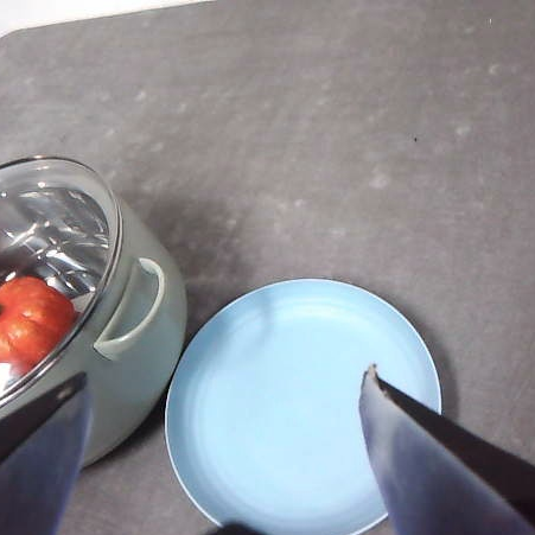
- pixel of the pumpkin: [19, 322]
